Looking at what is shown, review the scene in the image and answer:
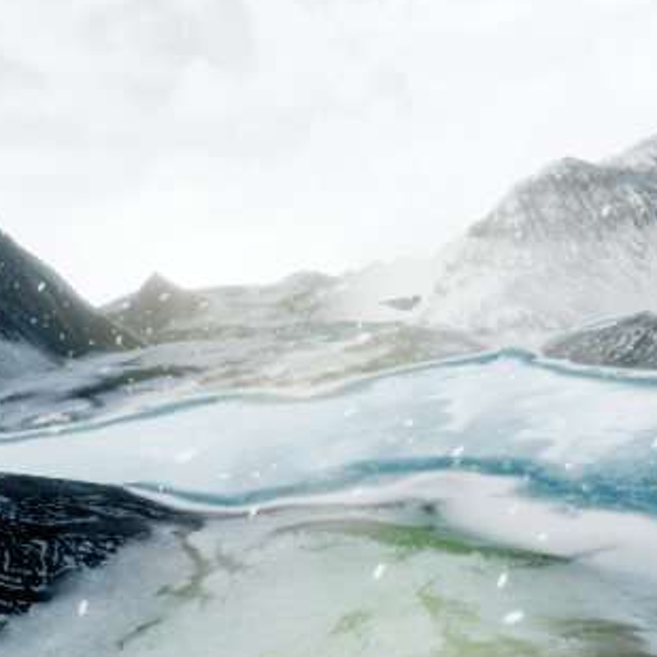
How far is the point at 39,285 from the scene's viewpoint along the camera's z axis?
31.5m

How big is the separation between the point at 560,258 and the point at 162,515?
18750 millimetres

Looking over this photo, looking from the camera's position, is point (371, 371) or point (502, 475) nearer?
point (502, 475)

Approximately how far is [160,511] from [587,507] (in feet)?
15.7

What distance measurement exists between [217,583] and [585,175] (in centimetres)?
2358

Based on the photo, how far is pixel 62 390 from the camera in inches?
753

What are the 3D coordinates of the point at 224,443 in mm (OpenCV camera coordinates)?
(-2055, 2320, 13080)

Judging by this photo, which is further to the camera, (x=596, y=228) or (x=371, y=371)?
(x=596, y=228)

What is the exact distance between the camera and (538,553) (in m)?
5.64

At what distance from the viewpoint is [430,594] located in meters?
4.72

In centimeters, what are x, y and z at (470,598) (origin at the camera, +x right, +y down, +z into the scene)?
(101, 194, 461)

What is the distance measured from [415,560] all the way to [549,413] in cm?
706

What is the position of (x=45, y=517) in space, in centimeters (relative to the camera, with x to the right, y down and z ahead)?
(-295, 199, 676)

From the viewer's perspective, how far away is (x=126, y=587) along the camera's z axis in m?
5.93

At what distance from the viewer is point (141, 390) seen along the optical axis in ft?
62.2

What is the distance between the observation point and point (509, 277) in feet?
74.5

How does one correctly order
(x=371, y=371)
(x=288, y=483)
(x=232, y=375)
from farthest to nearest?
(x=232, y=375) → (x=371, y=371) → (x=288, y=483)

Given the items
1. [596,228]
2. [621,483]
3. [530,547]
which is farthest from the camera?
[596,228]

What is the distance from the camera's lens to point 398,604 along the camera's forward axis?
181 inches

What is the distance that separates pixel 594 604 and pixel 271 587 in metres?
2.43

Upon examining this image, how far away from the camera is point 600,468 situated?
8.51 m

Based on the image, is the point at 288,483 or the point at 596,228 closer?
the point at 288,483

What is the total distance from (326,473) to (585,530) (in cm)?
435
